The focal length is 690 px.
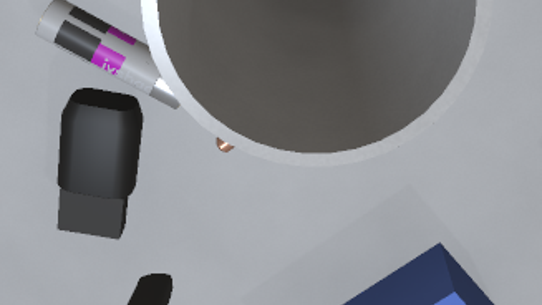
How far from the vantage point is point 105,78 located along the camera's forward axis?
23.8 centimetres

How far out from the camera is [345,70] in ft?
0.553

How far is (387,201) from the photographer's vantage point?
0.832ft

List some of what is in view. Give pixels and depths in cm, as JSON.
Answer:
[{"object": "plug", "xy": [98, 161], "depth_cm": 23.3}, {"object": "battery", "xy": [103, 48], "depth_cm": 21.8}]

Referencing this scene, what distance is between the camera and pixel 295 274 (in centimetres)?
27.0

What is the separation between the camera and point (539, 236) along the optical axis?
0.257 metres

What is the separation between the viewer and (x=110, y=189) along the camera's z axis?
0.238 metres
